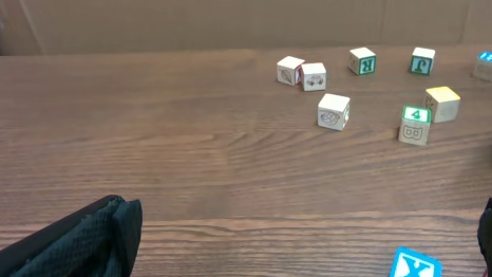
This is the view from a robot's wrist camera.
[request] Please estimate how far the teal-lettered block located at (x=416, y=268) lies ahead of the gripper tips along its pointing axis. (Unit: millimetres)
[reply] 80
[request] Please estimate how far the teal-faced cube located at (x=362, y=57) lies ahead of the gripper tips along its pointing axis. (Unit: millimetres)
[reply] 407
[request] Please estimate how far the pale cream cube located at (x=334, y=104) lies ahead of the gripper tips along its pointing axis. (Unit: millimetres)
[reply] 280
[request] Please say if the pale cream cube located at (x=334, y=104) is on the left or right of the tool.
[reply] right
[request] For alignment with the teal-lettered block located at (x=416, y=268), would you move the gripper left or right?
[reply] right
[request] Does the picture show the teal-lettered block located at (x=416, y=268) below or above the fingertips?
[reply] Below
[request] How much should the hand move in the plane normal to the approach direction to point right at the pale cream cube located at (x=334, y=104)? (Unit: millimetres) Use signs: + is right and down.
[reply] 43, 111
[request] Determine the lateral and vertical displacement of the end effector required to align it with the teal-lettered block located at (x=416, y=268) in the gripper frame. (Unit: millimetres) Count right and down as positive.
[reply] 79, 127
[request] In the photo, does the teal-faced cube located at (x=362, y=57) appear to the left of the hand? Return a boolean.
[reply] False
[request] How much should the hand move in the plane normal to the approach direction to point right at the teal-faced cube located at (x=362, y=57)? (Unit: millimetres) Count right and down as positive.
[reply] 96, 100
